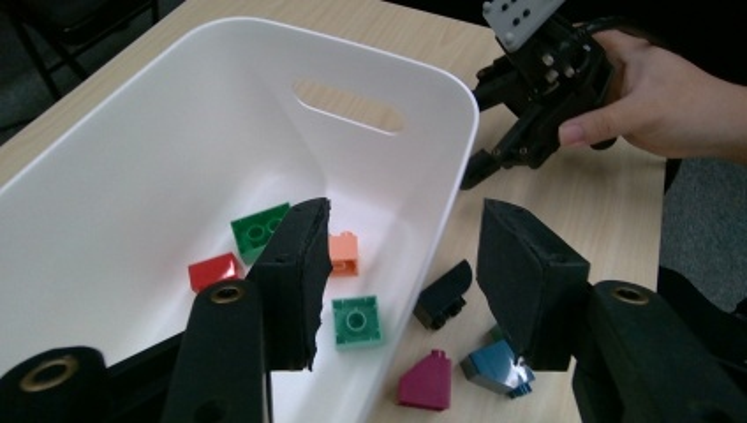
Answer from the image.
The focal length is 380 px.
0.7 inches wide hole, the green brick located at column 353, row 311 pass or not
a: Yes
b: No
b
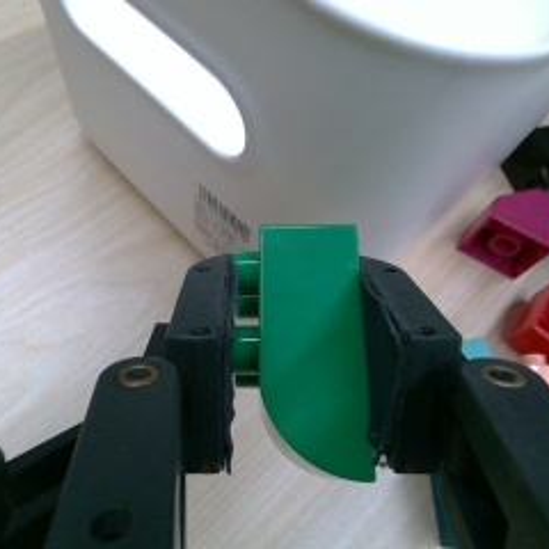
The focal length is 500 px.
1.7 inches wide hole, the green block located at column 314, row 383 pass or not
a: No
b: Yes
b
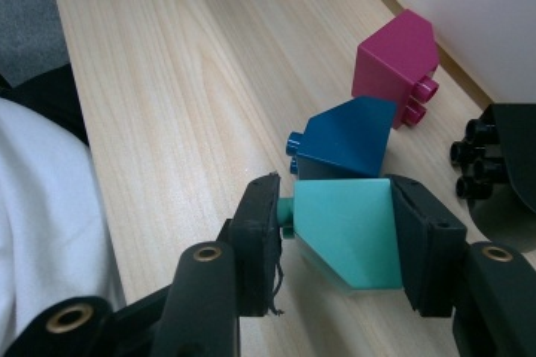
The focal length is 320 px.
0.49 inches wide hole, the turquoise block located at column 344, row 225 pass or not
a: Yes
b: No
b
